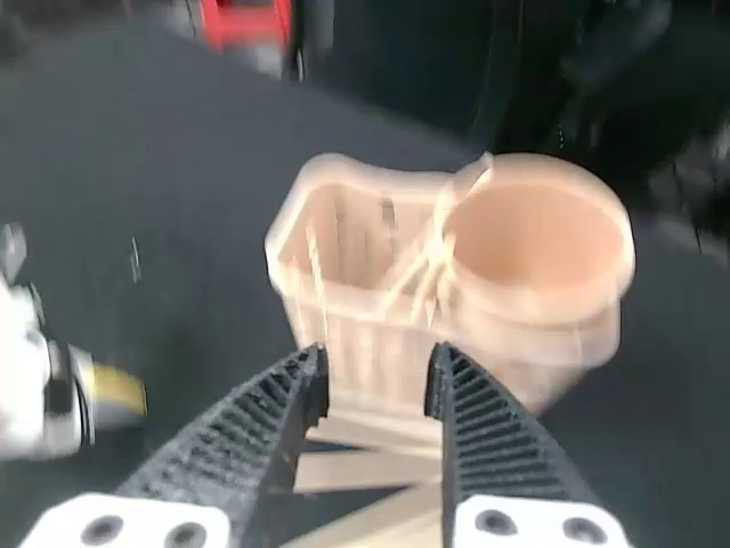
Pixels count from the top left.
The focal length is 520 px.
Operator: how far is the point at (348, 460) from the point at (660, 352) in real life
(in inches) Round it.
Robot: 9
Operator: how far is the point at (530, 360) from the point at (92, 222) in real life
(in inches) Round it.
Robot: 15
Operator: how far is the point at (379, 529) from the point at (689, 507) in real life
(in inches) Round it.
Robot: 7
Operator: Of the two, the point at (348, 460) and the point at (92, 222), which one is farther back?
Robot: point at (92, 222)
